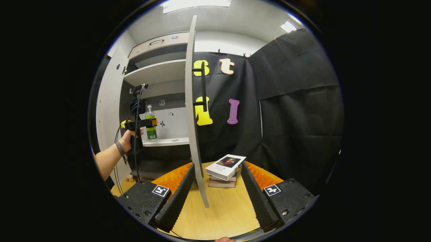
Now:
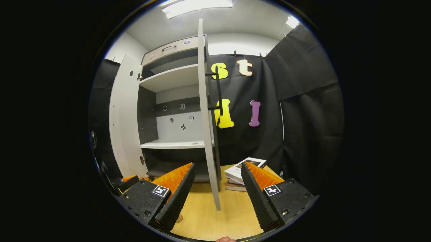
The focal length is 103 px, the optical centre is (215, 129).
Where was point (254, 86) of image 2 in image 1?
[234, 85]
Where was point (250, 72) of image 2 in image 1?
[232, 71]
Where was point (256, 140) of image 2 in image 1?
[235, 138]
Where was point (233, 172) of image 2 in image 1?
[214, 169]
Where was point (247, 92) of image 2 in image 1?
[227, 90]
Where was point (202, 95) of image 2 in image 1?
[188, 91]
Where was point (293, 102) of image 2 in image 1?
[272, 102]
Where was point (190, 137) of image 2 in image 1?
[169, 134]
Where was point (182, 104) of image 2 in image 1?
[162, 100]
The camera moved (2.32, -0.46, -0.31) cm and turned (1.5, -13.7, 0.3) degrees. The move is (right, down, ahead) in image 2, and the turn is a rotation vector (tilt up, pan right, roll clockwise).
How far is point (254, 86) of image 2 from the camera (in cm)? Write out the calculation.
Same point in image 1: (234, 85)
Lens distortion: too large to triangulate
Estimated depth ≈ 87.7 cm
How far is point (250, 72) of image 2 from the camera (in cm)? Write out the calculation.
Same point in image 1: (232, 71)
Lens distortion: too large to triangulate
Estimated depth ≈ 85.5 cm
